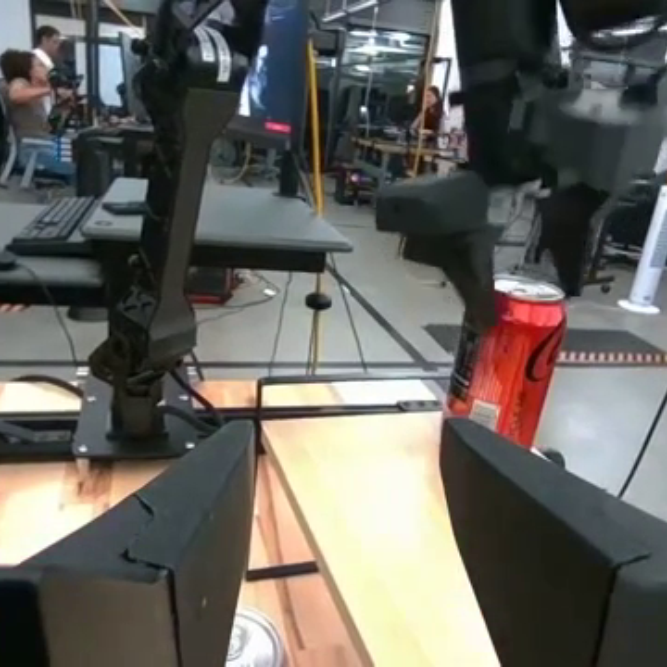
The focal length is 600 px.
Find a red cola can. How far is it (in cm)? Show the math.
Position in the image: (506, 360)
Edges: (460, 343), (552, 369)
Span in the image = √((552 − 460)² + (369 − 343)²) = 96 px
Real span ≈ 6.1 cm
Distance from the camera = focal length × real span / span in the image = 600 × 6.1 / 96 = 38.1 cm
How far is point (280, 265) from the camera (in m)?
1.042
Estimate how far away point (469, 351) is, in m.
0.399
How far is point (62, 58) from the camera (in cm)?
454.9
